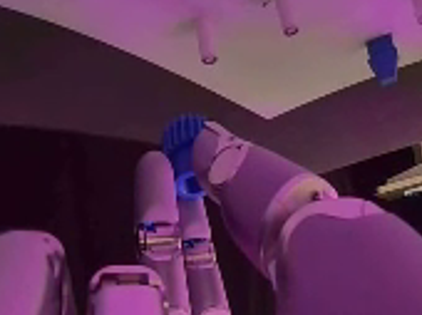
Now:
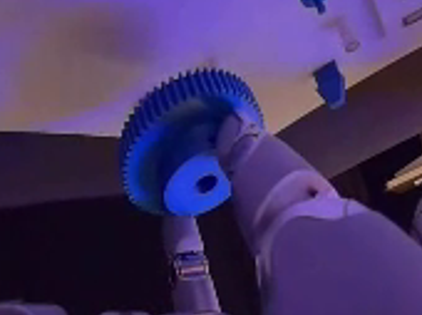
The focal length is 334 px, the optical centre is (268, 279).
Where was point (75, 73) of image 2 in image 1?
out of view
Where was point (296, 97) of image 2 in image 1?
[337, 68]
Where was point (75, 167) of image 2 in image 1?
[83, 92]
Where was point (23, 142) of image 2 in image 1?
[30, 41]
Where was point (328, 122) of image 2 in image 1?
[360, 105]
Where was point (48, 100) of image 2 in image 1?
out of view
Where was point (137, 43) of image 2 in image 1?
out of view
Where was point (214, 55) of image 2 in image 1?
out of view
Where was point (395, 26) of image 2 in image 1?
out of view
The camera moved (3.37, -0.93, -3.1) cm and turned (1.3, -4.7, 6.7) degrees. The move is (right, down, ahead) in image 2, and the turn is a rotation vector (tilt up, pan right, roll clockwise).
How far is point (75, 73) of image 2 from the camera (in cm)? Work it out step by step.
Match in image 1: out of view, so can't triangulate
Depth ≈ 12.7 cm
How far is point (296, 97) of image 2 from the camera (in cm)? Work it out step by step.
Match in image 1: (337, 68)
Lens distortion: too large to triangulate
Depth ≈ 26.3 cm
